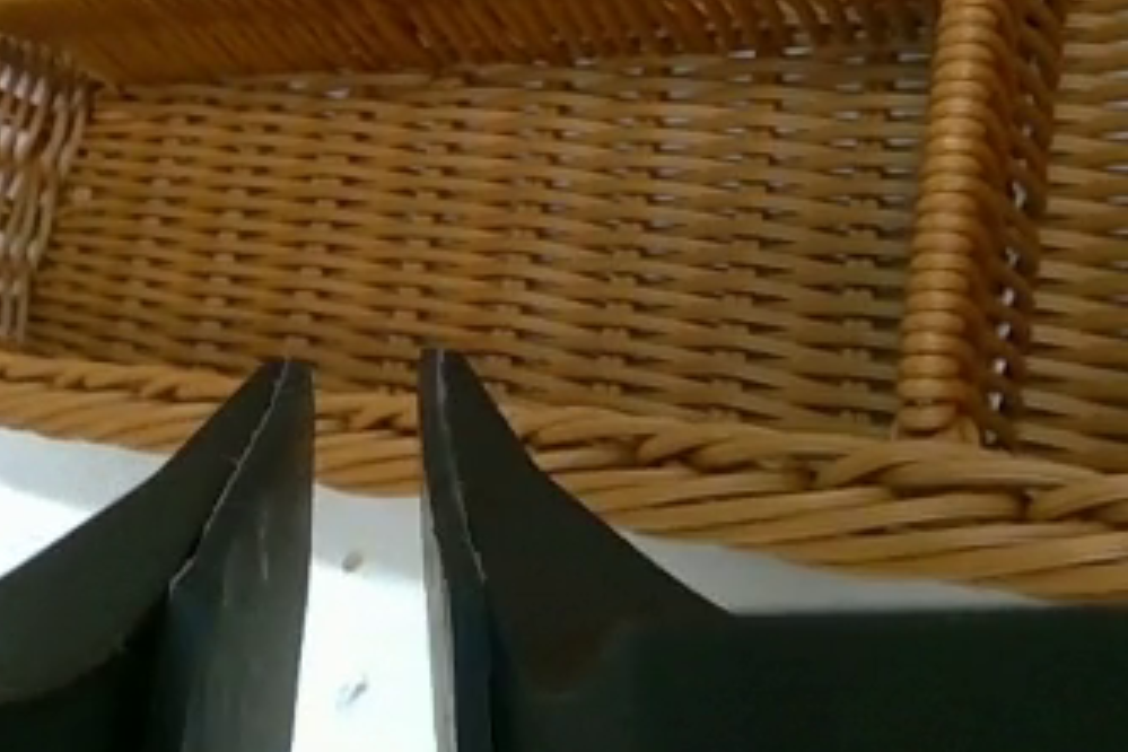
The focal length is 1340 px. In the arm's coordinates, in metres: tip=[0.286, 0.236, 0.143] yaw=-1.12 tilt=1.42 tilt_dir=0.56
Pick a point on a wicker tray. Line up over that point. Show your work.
Wicker tray: at (729, 276)
Where the gripper would land: (755, 583)
Error right in the image ≈ 0.004 m
Error up in the image ≈ 0.058 m
Image right, in the arm's axes = (cos(yaw), sin(yaw)) = (cos(-1.12), sin(-1.12)) = (0.436, -0.900)
Image up, in the arm's axes = (-sin(yaw), cos(yaw)) = (0.900, 0.436)
Move = error right × image right + error up × image up = 0.004 × (0.436, -0.900) + 0.058 × (0.900, 0.436) = (0.054, 0.022) m
New position = tip + move = (0.286, 0.236) + (0.054, 0.022) = (0.340, 0.258) m
Distance to move = √(0.054² + 0.022²) = 0.058 m
Already lined up (within 0.02 m)? 0.058 ≥ 0.02, so no
